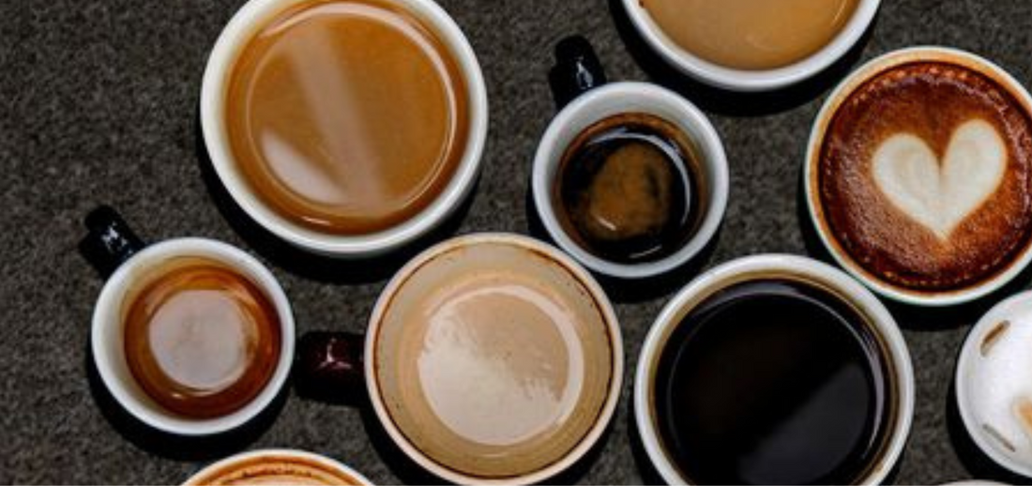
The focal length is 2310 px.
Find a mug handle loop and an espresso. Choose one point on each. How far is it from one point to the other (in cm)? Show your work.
Mug handle loop: at (574, 70), depth: about 74.1 cm
Espresso: at (202, 339), depth: about 76.9 cm
Gap across the image: about 15.1 cm
Depth gap = 76.9 - 74.1 = 2.8 cm
Distance = sqrt(gap across the image^2 + depth gap^2) = sqrt(15.1^2 + 2.8^2) = 15.4 cm
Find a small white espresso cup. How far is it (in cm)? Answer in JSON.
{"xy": [114, 327], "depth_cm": 74.8}
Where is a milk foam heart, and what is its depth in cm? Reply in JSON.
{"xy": [941, 177], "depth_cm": 76.7}
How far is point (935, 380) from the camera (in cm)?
79.6
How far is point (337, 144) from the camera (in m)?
0.754
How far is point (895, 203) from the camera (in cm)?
76.8
